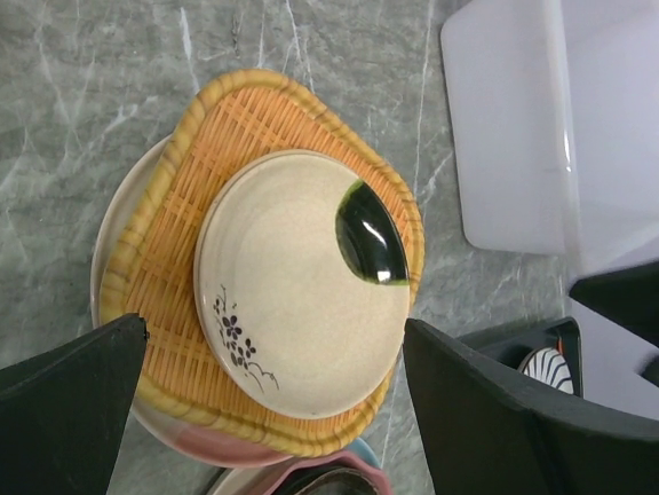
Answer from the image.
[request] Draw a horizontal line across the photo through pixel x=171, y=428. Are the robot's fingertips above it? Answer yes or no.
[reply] Yes.
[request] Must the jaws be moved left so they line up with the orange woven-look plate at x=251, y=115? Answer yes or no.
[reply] Yes.
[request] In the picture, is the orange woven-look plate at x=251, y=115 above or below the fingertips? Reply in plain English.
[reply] In the picture, the orange woven-look plate at x=251, y=115 is above the fingertips.
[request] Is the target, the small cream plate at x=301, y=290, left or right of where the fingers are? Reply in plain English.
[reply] Right, judging by the image.
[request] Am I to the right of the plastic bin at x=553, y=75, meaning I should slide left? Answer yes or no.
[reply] No.
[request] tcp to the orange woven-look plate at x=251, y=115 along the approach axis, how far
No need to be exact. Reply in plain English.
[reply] Roughly 0.15 m.
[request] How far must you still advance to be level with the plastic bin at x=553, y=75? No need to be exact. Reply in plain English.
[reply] 0.29 m along the approach axis.
